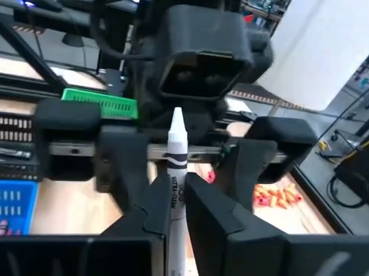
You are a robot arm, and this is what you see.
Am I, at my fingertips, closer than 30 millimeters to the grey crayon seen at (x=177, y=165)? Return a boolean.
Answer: True
